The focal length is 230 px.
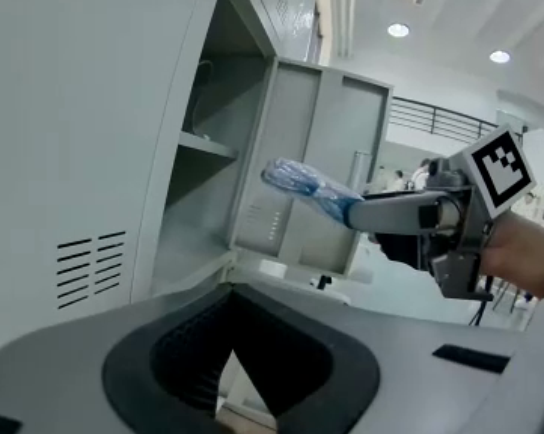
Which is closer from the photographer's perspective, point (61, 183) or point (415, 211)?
point (61, 183)

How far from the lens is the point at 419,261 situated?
25.6 cm

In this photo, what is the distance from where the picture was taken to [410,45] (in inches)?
168.29

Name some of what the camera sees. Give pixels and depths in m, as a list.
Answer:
- packet [306, 184]: 0.209 m

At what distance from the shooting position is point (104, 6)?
82mm

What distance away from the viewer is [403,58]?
14.565ft

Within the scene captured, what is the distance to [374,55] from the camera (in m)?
4.612

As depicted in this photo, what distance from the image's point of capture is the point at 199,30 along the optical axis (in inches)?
6.93

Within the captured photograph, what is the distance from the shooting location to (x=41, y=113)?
3.11 inches

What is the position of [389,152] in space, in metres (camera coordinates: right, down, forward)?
(2.883, -1.454, 5.232)

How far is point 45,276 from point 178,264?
0.247m

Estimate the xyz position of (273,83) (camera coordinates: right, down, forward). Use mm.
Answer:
(11, -271, 420)

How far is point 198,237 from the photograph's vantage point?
50.0cm

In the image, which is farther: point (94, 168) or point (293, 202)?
point (293, 202)

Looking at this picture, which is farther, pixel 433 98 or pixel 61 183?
pixel 433 98

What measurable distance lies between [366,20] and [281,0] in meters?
6.162

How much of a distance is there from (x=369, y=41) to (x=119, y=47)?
21.640 ft

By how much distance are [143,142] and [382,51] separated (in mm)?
6483
